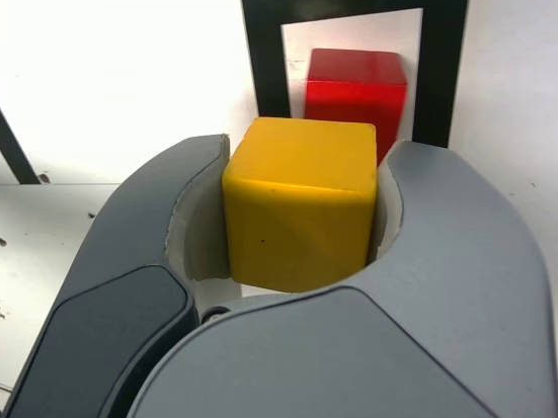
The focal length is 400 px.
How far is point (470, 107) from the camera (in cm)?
19.1
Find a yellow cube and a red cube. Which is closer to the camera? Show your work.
Yellow cube: pixel (300, 204), depth ~ 10.0 cm
Red cube: pixel (355, 88), depth ~ 15.6 cm
Comparison: 10.0 < 15.6
Closer to the camera: yellow cube
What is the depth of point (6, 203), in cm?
31.2
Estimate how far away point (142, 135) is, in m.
0.244
